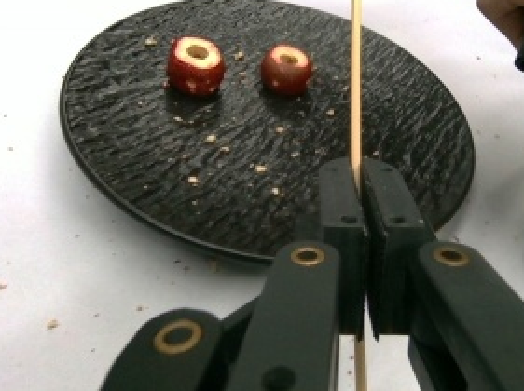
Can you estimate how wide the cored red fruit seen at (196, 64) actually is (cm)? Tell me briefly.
2.8 centimeters

